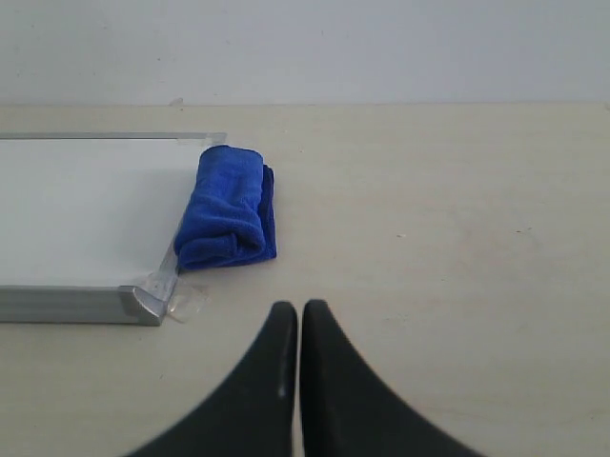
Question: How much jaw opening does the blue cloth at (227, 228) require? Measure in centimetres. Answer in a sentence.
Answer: The real-world width of the blue cloth at (227, 228) is close to 8.1 centimetres.

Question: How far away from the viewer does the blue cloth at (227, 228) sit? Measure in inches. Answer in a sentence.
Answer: From the lens, the blue cloth at (227, 228) is about 14.9 inches away.

